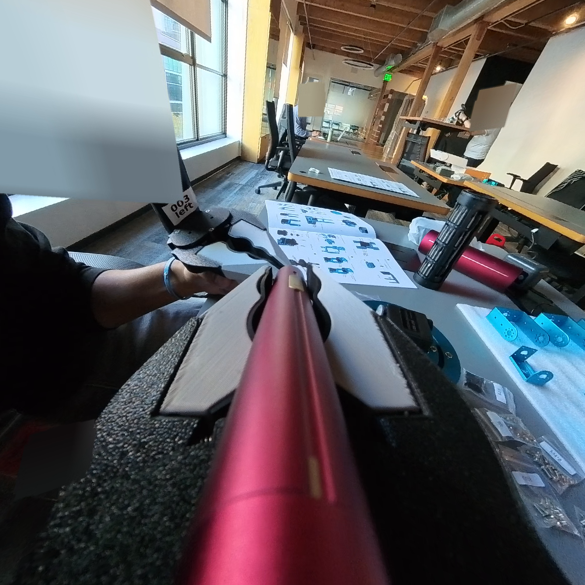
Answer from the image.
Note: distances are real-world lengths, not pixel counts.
how far away is the spot at pixel (574, 78) from the spot at pixel (546, 397)

Around 6.958 m.

From where this photo was taken, how far away is the spot at pixel (574, 78)?

Around 4.146 m.

Camera-to-spot at pixel (373, 269) range?

Around 0.513 m.

How far from the spot at pixel (577, 16) is the spot at pixel (282, 357)?

Around 7.548 m.

Work out how far the spot at pixel (282, 357) is from the camera's viewpoint.

Around 0.061 m.

the depth at the spot at pixel (265, 9)?

Around 3.411 m.

How far does the spot at pixel (577, 16) lie from the point of view of this shot?

Around 3.979 m.

